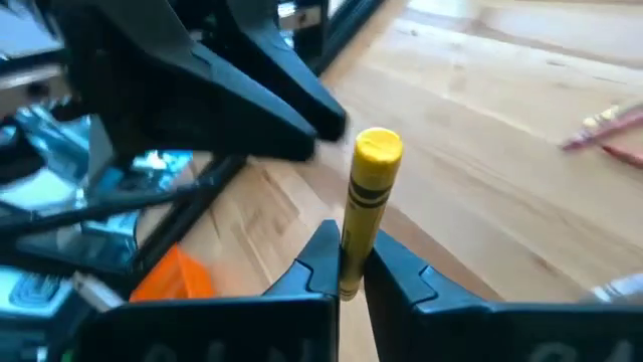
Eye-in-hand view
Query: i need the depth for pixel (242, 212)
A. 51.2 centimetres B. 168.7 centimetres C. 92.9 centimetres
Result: A.
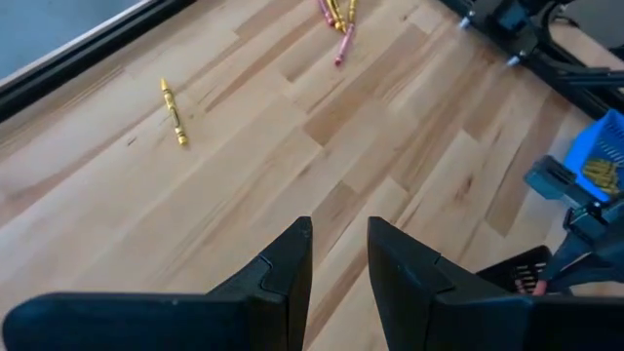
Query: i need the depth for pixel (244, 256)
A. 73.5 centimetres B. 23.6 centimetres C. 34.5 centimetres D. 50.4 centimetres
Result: C.
